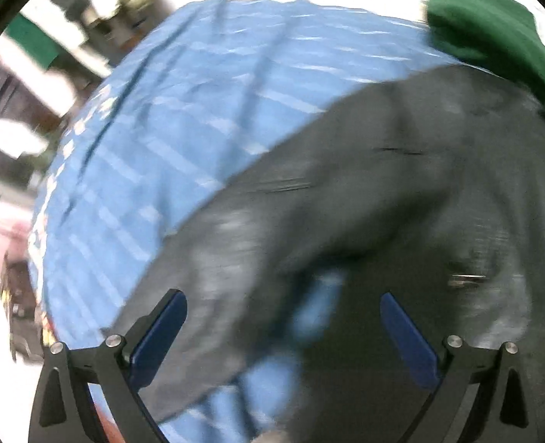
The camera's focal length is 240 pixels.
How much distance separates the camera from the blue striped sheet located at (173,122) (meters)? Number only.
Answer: 0.259
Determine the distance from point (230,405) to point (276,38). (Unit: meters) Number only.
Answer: 0.434
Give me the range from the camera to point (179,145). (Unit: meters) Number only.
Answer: 0.245
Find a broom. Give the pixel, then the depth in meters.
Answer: not visible
